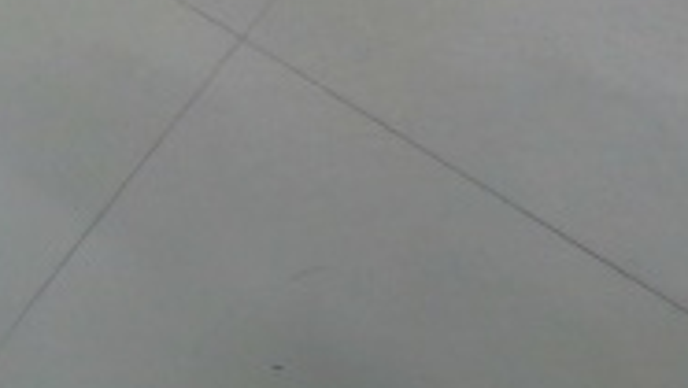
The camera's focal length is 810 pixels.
What's the distance to the point at (x=46, y=138) from the camera position? Round it. Tell me briefly. Answer: Roughly 0.18m.
Determine the distance from the point at (x=516, y=301) to the point at (x=227, y=356). Round it. Tell me briefly. Answer: Just about 0.06m.
depth of the point at (x=294, y=57)
Round it. Tell me briefly. Answer: 0.19m.
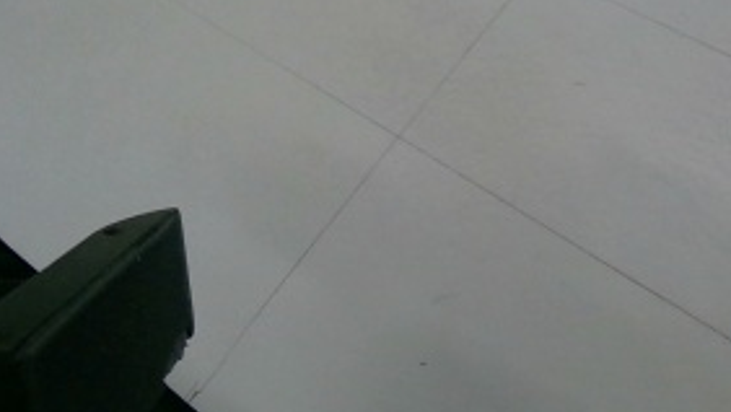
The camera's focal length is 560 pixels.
What's the distance to the point at (x=480, y=309) from the camera position? Round it. Tell me briefly. Answer: Roughly 0.18m.
Determine the distance from the point at (x=216, y=286) to the point at (x=594, y=110). Round it. Tell me briefly. Answer: Just about 0.14m.
depth of the point at (x=216, y=286)
Round it. Tell me briefly. Answer: 0.19m.
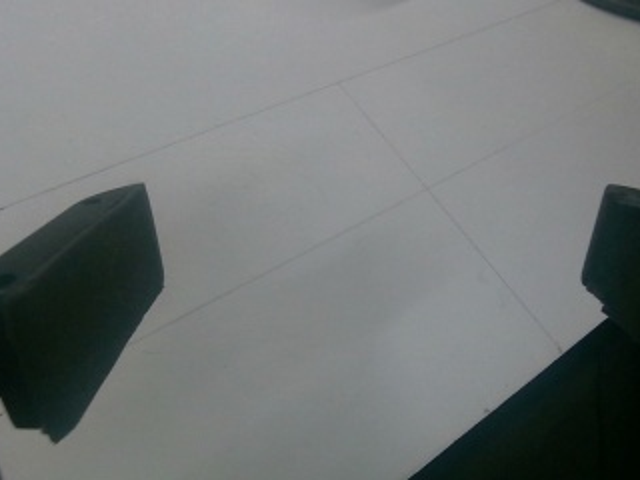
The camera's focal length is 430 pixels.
What's the distance to the point at (x=587, y=409) from the camera position? Round it. Tell me briefly. Answer: Roughly 0.19m.
Determine the distance from the point at (x=333, y=227) to the point at (x=149, y=101). Round it. Tell me briefly. Answer: Just about 0.13m.
depth of the point at (x=149, y=101)
Round it. Tell me briefly. Answer: 0.25m.
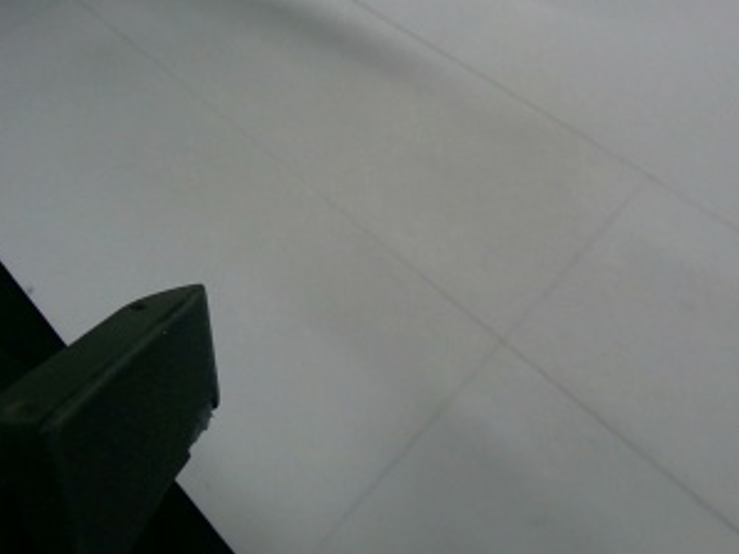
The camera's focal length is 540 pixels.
What's the distance to the point at (x=460, y=476) from the camera position? Round it. Tell me briefly. Answer: Roughly 0.17m.
Determine the distance from the point at (x=117, y=345) to the point at (x=525, y=8). Round it. Tell me briefly. Answer: Just about 0.26m.
depth of the point at (x=263, y=409)
Round it. Tell me briefly. Answer: 0.19m.
